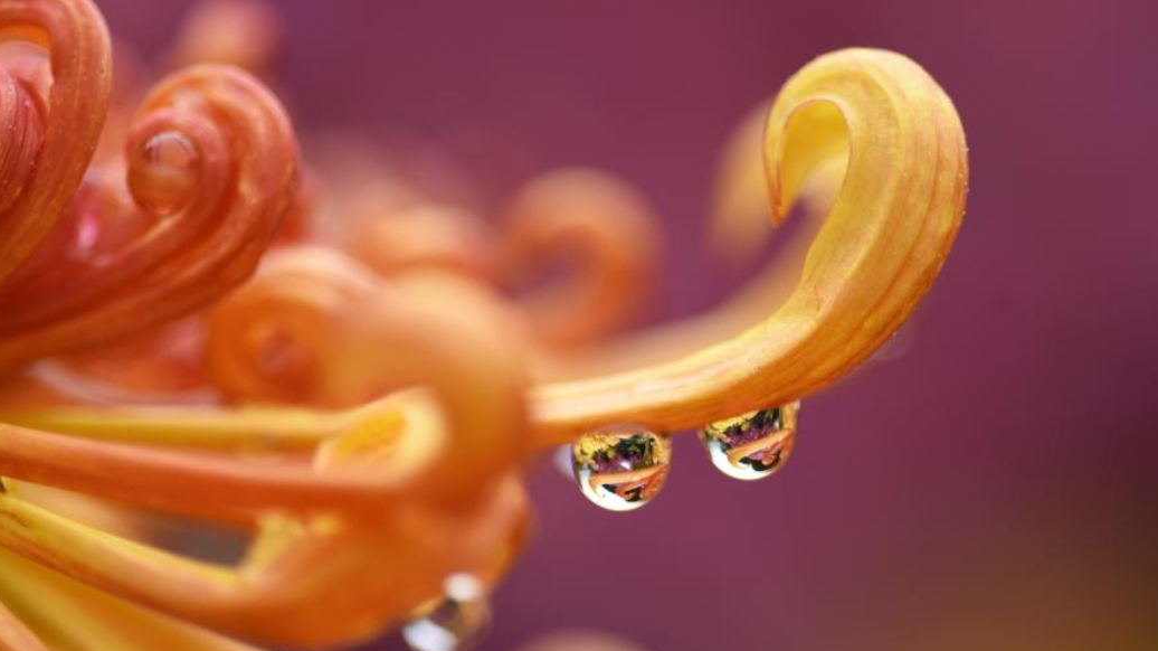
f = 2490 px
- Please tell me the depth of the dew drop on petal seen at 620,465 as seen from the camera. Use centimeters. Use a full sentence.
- Looking through the camera, the dew drop on petal seen at 620,465 is about 7.7 cm away.
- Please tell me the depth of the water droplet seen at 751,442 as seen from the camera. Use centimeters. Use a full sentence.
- Looking through the camera, the water droplet seen at 751,442 is about 7.8 cm away.
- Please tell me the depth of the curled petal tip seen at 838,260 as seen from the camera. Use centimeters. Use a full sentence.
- Looking through the camera, the curled petal tip seen at 838,260 is about 7.6 cm away.
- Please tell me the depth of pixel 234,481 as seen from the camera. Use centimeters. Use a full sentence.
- Looking through the camera, pixel 234,481 is about 7.0 cm away.
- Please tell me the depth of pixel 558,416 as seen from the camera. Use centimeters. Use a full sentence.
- Looking through the camera, pixel 558,416 is about 7.8 cm away.
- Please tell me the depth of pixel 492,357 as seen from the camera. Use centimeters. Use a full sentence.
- Looking through the camera, pixel 492,357 is about 6.5 cm away.
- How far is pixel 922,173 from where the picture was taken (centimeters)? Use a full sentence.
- The depth at pixel 922,173 is 7.5 cm.
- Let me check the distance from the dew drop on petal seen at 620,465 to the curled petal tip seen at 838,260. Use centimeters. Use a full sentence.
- The estimated distance from the curled petal tip seen at 838,260 to the dew drop on petal seen at 620,465 is 0.9 cm.
